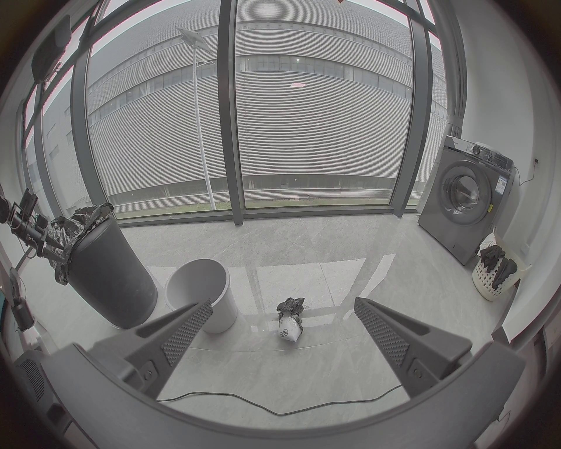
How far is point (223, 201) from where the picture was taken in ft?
3.90

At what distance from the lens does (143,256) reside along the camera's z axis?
82.0 centimetres

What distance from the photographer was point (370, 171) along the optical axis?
1154 millimetres

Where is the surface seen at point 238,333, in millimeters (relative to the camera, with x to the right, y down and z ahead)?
(-169, 426, 510)

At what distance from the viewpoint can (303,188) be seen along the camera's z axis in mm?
1190

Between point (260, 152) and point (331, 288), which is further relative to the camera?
point (260, 152)

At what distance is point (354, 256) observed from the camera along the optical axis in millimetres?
859

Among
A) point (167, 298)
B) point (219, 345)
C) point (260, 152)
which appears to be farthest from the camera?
point (260, 152)

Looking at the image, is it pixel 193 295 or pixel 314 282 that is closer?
pixel 193 295

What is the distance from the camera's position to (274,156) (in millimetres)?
1027

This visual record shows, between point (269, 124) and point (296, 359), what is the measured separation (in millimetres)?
1254

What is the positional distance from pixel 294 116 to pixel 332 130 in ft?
0.98

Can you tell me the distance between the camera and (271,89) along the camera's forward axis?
2.511ft

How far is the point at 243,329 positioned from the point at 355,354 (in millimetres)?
443

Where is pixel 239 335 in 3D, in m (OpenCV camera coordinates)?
(-0.166, 0.431, 0.503)

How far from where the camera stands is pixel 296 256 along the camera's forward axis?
2.873 ft

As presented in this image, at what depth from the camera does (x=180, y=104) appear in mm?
723

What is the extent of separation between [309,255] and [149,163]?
1.39m

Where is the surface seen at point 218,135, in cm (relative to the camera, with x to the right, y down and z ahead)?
(-43.0, -61.4, 89.6)

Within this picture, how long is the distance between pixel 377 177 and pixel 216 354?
63.93 inches

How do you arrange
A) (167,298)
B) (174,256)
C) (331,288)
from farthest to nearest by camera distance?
(174,256), (331,288), (167,298)

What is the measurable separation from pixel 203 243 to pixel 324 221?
926 millimetres

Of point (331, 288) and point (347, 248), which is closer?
point (331, 288)
